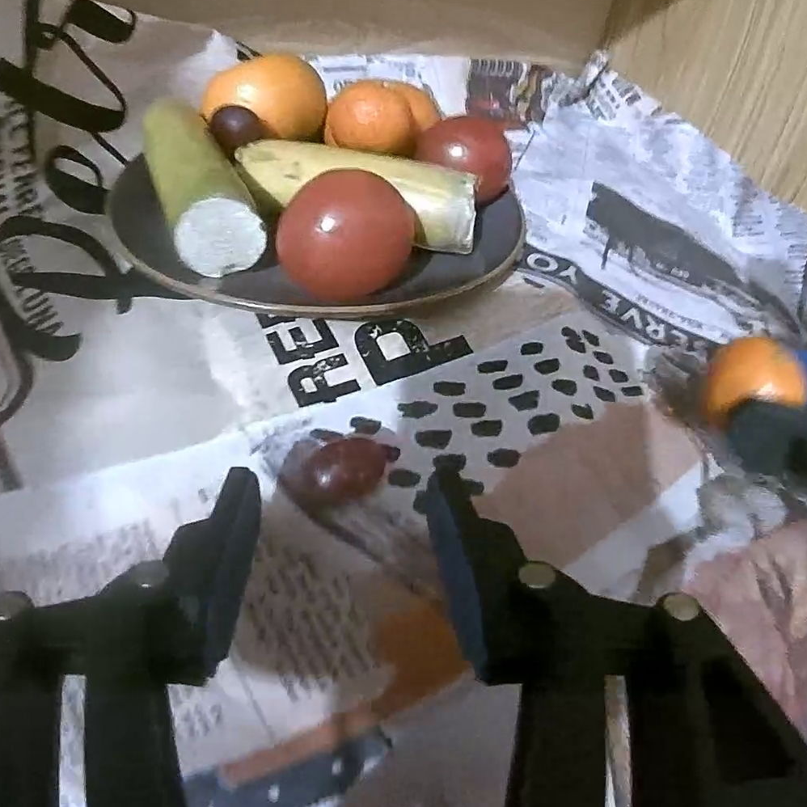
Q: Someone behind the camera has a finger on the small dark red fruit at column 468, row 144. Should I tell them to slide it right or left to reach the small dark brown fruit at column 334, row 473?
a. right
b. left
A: b.
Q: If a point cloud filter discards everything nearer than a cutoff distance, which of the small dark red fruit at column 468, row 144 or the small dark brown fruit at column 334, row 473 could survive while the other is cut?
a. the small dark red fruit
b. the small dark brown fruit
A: a.
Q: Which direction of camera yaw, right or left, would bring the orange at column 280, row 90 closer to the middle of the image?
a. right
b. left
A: b.
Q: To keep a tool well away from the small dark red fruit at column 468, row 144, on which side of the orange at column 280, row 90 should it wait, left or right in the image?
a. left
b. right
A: a.
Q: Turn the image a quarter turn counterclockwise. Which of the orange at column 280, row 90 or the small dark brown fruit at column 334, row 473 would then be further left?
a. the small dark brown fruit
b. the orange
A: b.
